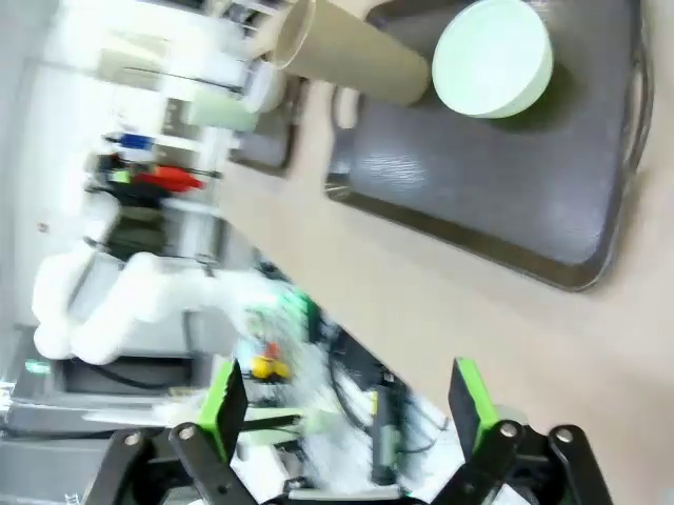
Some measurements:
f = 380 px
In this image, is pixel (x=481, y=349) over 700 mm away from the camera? No
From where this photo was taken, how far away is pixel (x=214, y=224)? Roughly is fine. 4321 mm
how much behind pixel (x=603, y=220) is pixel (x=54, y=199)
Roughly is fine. 3090 mm
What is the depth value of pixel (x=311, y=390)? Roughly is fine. 864 mm
